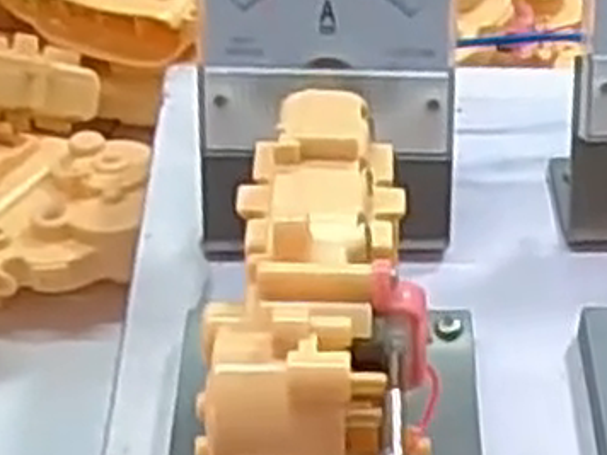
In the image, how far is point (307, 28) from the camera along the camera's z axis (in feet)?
1.046

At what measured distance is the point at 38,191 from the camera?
1.363 feet

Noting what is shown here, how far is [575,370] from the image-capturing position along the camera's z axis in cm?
30.2

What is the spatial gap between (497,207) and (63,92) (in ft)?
0.549

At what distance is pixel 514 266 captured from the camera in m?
0.334

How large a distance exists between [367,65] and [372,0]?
0.016 m

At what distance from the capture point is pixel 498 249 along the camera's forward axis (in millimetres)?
338

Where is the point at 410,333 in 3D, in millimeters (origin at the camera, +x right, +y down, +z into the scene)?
(18, 18, 214)

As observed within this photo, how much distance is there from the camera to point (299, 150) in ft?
0.796

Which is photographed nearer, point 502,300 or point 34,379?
point 502,300

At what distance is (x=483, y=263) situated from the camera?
0.335m

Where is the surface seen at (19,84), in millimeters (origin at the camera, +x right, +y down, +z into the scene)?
(-93, -47, 436)

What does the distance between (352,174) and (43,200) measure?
0.628 feet

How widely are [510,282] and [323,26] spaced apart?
8.1cm

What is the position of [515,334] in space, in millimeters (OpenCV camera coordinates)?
(53, 27, 311)

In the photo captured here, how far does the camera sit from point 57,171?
42.1cm

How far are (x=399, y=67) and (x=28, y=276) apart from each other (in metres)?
0.144

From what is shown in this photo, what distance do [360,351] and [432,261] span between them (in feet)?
0.416

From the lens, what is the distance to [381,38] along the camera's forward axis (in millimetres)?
319
